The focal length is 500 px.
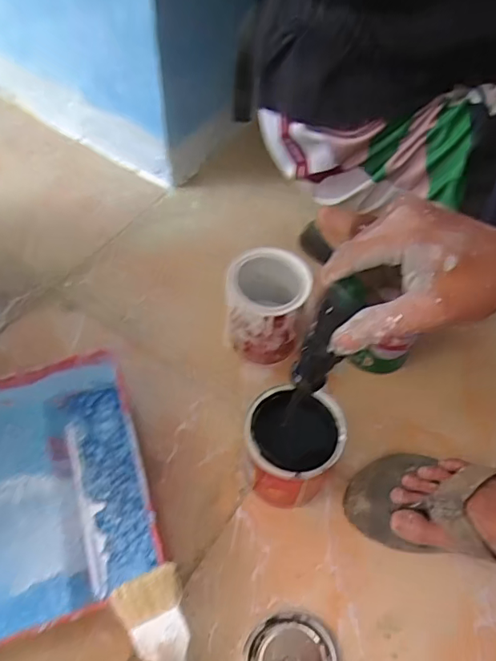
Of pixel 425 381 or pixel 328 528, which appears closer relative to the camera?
pixel 328 528

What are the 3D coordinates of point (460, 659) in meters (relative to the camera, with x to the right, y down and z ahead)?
(0.221, 0.343, 0.499)

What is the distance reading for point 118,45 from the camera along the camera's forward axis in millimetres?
792

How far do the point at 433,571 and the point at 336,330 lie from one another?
0.386 meters

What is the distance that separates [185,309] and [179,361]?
93 mm

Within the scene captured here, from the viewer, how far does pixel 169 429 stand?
636 mm

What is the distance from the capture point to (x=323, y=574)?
545mm

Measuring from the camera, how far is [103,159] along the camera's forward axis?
0.926 m

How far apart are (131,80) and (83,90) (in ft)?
0.415

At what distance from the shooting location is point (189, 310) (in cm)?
75.5

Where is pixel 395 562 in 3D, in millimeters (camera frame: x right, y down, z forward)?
(170, 267, 560)

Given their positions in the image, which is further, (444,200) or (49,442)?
(49,442)

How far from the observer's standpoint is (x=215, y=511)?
57.9 cm

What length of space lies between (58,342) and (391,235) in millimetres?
535

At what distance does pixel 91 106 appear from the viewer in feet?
2.932

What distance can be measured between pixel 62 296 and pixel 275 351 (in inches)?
12.76

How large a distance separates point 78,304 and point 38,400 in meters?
0.172

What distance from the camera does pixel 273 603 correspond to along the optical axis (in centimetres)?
52.4

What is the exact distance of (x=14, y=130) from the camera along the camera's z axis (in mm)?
913

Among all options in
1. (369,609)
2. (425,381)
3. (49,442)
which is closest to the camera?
(369,609)

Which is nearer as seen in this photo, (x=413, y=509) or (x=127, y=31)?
(x=413, y=509)

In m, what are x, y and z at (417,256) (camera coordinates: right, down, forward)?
(0.103, -0.045, 0.307)

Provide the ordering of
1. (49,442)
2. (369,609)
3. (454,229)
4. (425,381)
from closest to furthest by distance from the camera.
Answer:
(454,229), (369,609), (49,442), (425,381)
